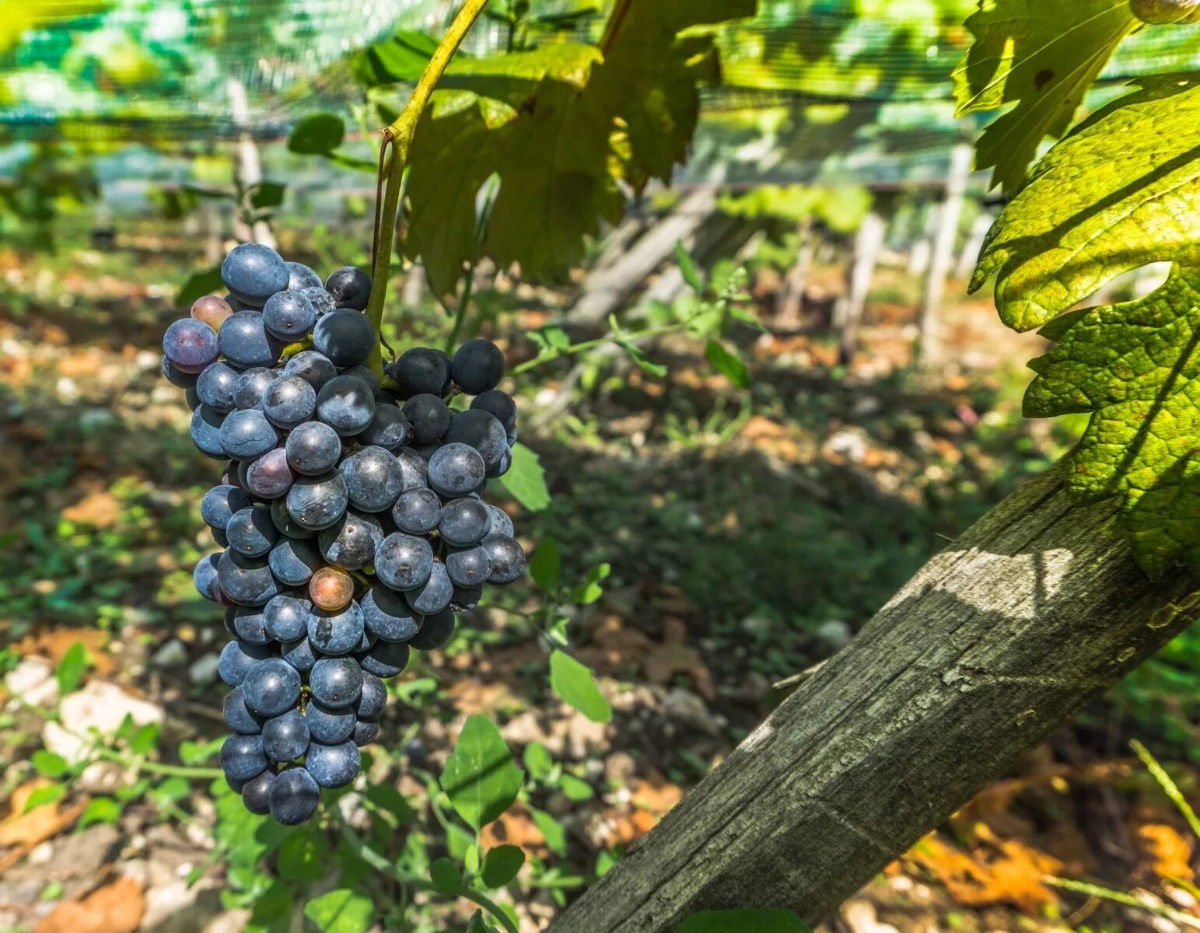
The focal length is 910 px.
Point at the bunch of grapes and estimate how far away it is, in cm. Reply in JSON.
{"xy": [331, 512], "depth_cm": 26.3}
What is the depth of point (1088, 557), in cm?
24.7
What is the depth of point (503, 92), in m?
0.353
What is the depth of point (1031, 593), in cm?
25.4
